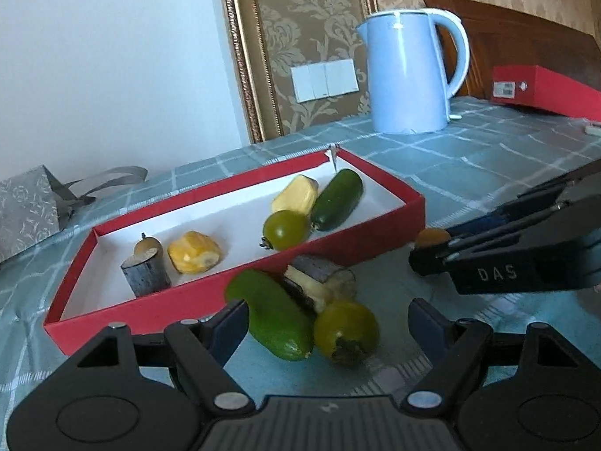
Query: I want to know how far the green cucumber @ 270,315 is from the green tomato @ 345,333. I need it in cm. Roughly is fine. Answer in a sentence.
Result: The straight-line distance between the green cucumber @ 270,315 and the green tomato @ 345,333 is 4 centimetres.
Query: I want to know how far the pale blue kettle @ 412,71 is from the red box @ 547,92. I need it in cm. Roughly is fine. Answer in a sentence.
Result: The straight-line distance between the pale blue kettle @ 412,71 and the red box @ 547,92 is 34 centimetres.
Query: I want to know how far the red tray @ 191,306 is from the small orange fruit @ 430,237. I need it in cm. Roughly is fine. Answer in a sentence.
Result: The straight-line distance between the red tray @ 191,306 and the small orange fruit @ 430,237 is 17 centimetres.
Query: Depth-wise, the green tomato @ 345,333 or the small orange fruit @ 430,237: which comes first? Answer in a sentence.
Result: Looking at the green tomato @ 345,333 and the small orange fruit @ 430,237, the camera sits closer to the green tomato.
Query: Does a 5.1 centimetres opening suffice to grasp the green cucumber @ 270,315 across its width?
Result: yes
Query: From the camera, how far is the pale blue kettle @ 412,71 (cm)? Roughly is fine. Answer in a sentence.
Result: From the viewpoint of this photo, the pale blue kettle @ 412,71 is 52 centimetres away.
